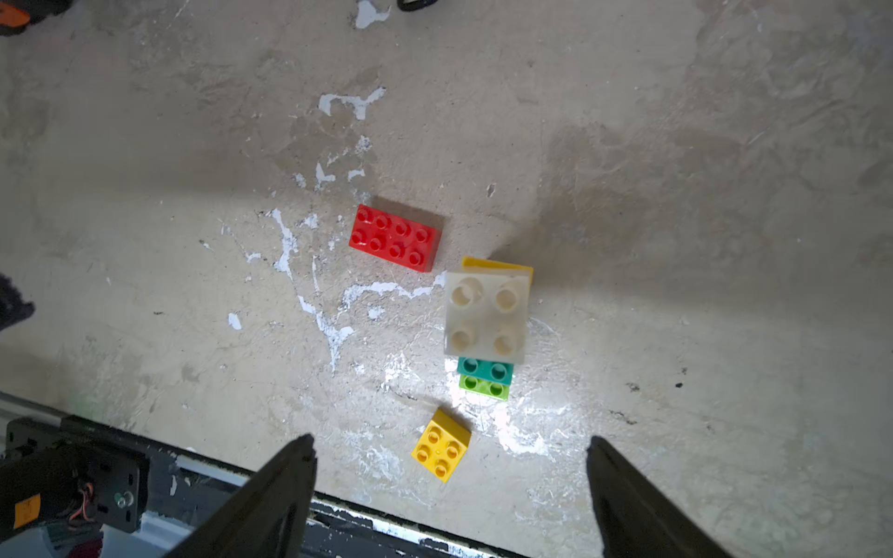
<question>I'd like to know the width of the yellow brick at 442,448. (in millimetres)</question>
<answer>31 mm</answer>
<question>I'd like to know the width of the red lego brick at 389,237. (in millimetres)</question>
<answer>30 mm</answer>
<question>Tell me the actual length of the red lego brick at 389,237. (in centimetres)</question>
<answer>6.7 cm</answer>
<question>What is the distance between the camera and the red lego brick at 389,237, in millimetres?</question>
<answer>234 mm</answer>
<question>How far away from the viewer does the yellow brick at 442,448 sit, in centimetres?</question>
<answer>22.7 cm</answer>
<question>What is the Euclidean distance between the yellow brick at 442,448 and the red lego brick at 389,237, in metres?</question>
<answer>0.149 m</answer>
